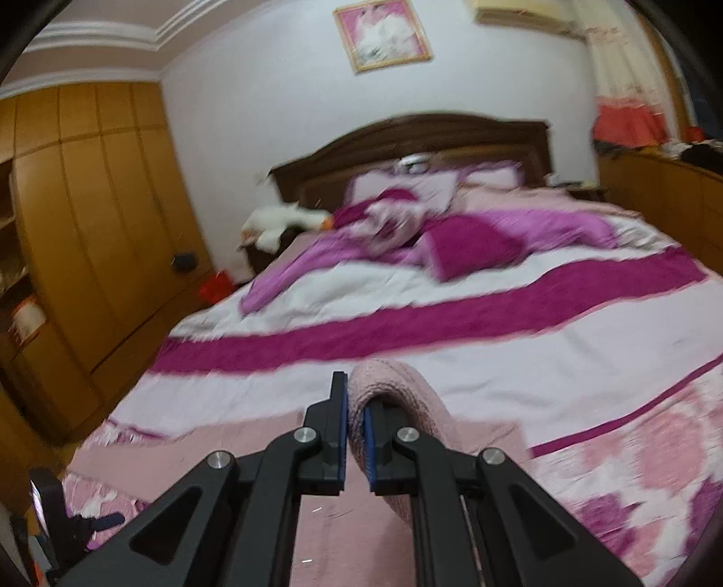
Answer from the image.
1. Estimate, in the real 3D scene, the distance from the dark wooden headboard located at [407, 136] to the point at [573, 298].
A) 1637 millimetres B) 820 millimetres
A
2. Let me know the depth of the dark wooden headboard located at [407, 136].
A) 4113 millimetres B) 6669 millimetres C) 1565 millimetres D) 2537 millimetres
C
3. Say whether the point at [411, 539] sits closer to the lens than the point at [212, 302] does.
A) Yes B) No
A
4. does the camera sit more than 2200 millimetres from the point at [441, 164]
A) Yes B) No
B
